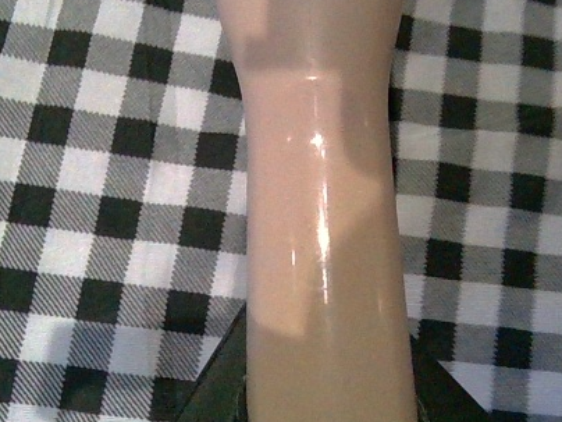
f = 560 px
the surface at (504, 379) camera depth (cm)	14.3
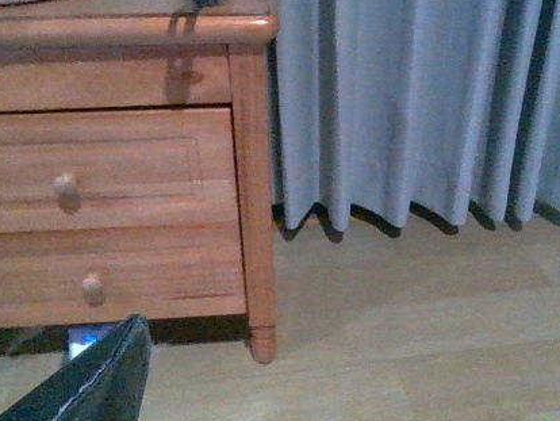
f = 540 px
the surface at (353, 348) camera depth (cm)	85.6
